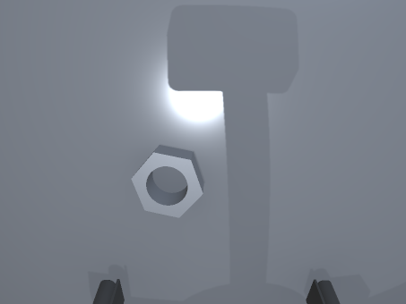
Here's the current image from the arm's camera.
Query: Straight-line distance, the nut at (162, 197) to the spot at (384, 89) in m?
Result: 0.113 m
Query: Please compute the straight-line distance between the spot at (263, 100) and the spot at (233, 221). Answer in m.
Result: 0.057 m
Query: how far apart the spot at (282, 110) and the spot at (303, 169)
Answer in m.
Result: 0.029 m
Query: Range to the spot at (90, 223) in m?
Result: 0.135 m
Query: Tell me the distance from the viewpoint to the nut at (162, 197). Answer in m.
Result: 0.123 m
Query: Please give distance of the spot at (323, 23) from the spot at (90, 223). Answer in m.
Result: 0.145 m
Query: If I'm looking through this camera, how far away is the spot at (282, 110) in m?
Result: 0.119 m
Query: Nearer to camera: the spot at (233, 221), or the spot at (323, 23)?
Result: the spot at (323, 23)
